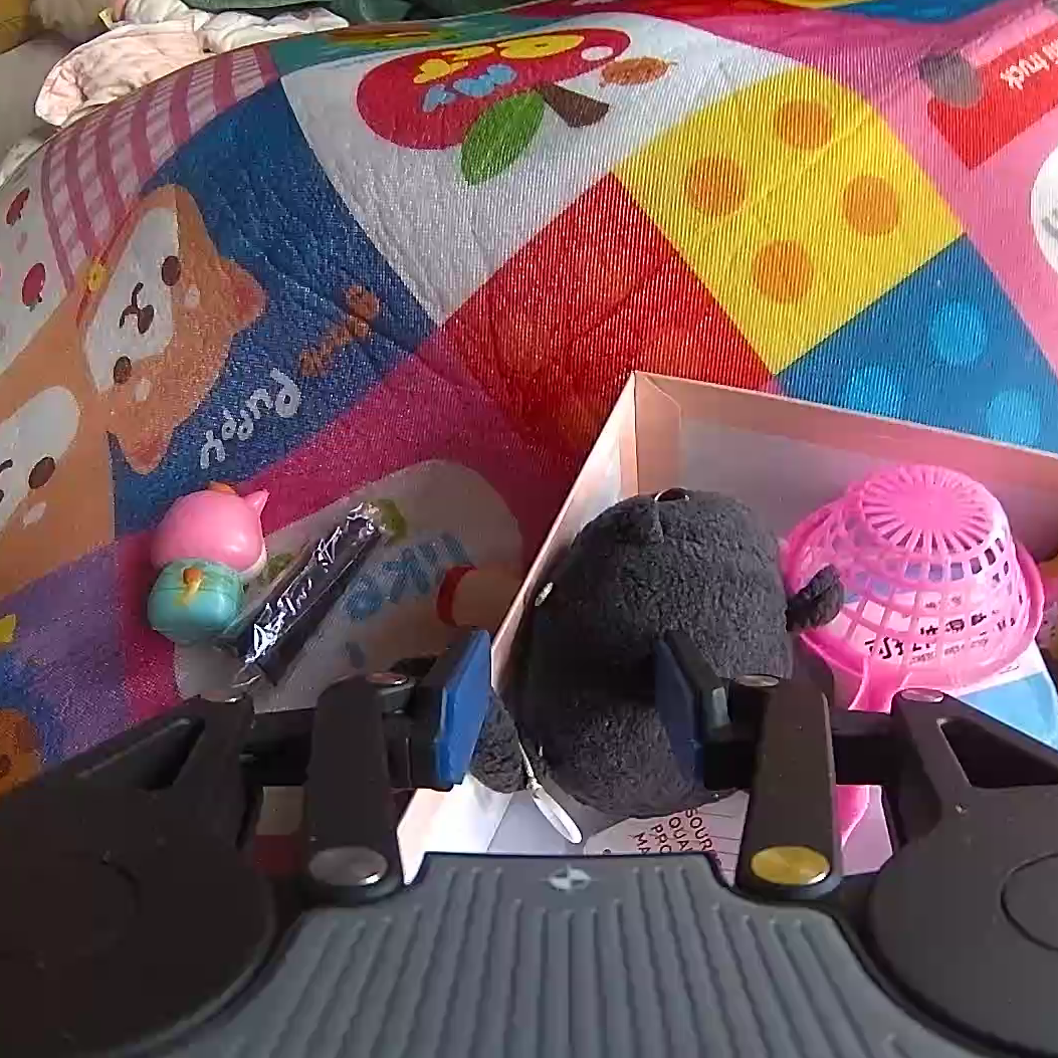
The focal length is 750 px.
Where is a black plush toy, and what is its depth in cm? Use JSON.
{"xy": [678, 559], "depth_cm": 17.7}
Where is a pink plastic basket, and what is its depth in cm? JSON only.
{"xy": [940, 590], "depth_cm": 17.8}
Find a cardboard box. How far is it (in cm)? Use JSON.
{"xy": [779, 454], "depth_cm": 23.9}
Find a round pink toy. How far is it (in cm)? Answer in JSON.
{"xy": [215, 521], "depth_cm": 26.9}
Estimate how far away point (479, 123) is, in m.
0.291
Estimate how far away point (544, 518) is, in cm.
29.4
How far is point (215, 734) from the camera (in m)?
0.078
